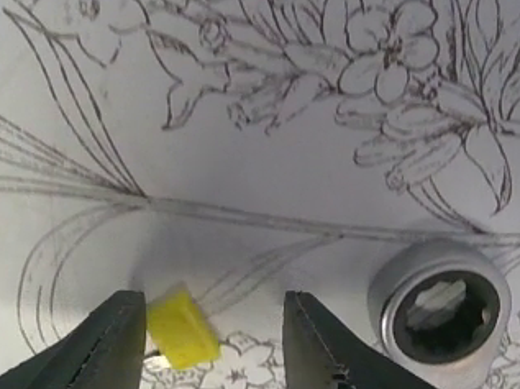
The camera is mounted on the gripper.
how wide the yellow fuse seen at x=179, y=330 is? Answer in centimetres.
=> 1.3 centimetres
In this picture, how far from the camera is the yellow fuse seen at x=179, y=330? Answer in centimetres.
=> 15.4 centimetres
